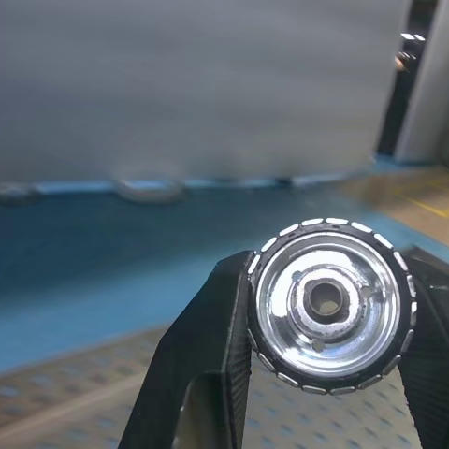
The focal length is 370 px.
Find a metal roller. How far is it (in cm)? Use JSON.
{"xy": [332, 309], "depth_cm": 8.5}
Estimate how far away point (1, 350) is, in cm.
24.1
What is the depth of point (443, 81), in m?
0.84
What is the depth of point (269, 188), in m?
0.62
